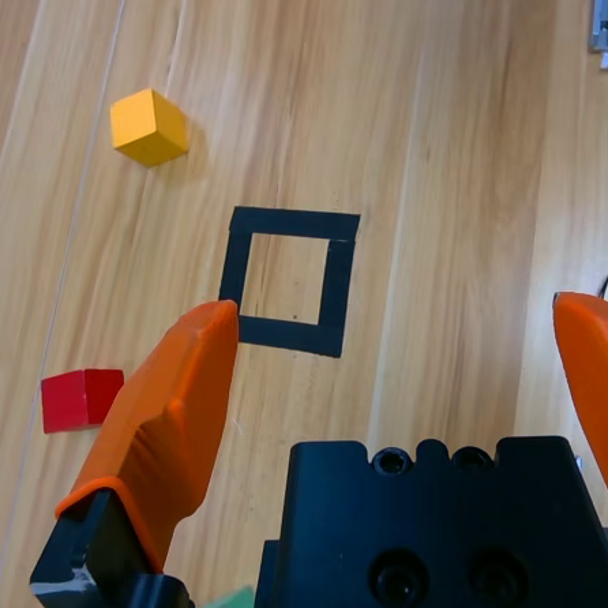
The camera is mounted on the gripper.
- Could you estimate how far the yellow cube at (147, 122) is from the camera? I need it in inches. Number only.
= 15.7
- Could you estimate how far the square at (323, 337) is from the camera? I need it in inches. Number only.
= 14.7
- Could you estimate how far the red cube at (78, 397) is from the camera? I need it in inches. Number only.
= 14.8
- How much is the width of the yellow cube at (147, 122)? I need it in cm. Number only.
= 5.9
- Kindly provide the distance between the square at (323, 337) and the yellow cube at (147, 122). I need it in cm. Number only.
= 20.9
